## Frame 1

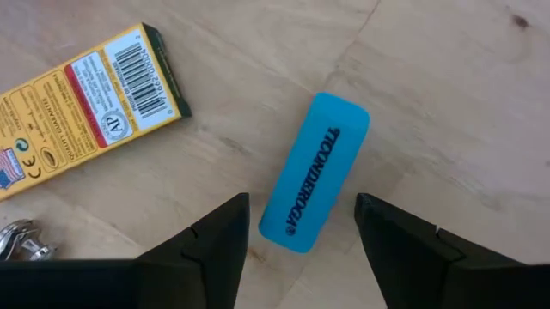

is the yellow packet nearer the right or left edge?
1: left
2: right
1
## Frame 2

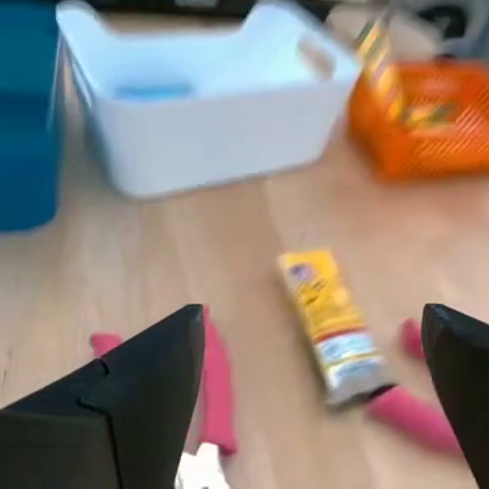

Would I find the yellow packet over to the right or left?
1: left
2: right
2
